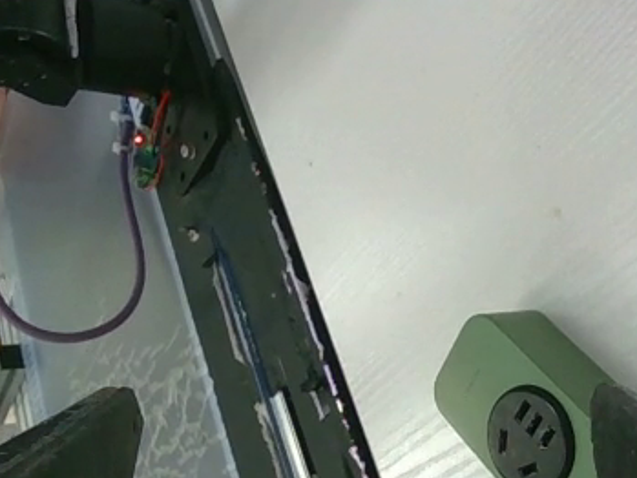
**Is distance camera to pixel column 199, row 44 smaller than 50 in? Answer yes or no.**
Yes.

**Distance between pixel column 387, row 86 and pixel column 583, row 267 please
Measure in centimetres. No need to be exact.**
Roughly 14 cm.

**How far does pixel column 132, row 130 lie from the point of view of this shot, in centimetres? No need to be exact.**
It's roughly 62 cm from the lens.

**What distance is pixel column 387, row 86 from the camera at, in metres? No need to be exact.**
Somewhere near 0.37 m.

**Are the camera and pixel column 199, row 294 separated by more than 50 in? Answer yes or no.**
No.

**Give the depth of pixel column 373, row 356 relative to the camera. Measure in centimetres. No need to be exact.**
37 cm.

